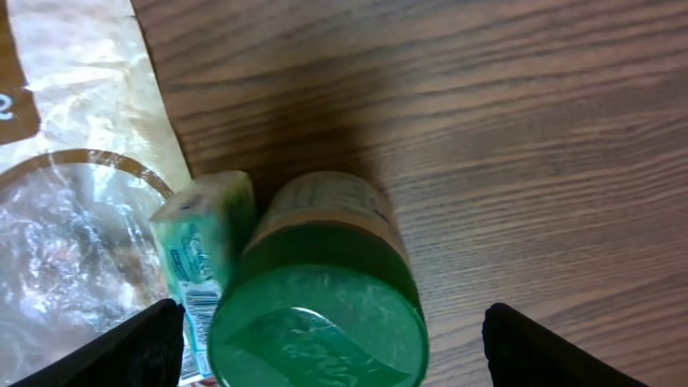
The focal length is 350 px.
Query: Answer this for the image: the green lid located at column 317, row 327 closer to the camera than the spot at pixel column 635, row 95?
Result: Yes
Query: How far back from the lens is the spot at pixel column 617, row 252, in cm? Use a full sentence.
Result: The distance from the camera to the spot at pixel column 617, row 252 is 18.4 cm.
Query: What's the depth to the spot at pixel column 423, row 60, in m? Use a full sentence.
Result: The spot at pixel column 423, row 60 appears at a camera distance of 0.151 m.
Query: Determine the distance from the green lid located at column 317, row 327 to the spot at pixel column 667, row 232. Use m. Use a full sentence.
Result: distance from the green lid located at column 317, row 327 to the spot at pixel column 667, row 232 is roughly 0.196 m
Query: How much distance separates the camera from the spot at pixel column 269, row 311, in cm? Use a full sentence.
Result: The depth of the spot at pixel column 269, row 311 is 9.3 cm.
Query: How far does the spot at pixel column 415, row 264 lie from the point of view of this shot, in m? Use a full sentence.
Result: The z-distance from the camera to the spot at pixel column 415, row 264 is 0.187 m.
